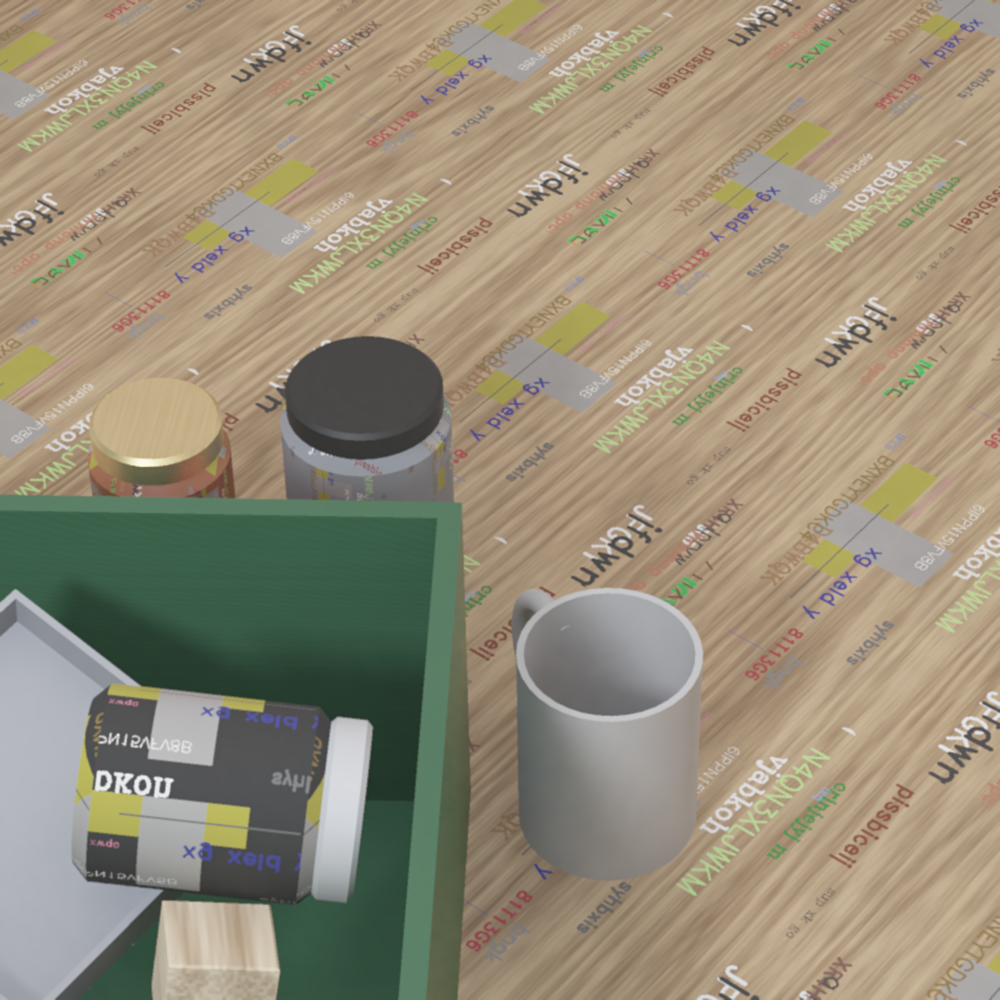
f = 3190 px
Q1. Looking at this photo, what's the depth of point (344, 3)? Report lengths in feet. Answer in JSON.
A1. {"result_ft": 6.0}

Q2. Distance of the cube located at (215, 952) from the lens? Report lengths in feet. Answer in JSON.
A2. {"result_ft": 3.7}

Q3. Is the jar located at (219, 796) nearer the camera than point (441, 455), or is it the reverse? Answer in JSON.
A3. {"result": "jar located at (219, 796)"}

Q4. checking depth order, point (350, 371) or point (102, 214) nearer the camera? Answer in JSON.
A4. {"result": "point (350, 371)"}

Q5. What distance is the mug located at (606, 766) from the camera at? Report lengths in feet. Answer in JSON.
A5. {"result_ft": 4.2}

Q6. Is the separation between point (34, 921) and the camera under 7 feet? Answer in JSON.
A6. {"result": true}

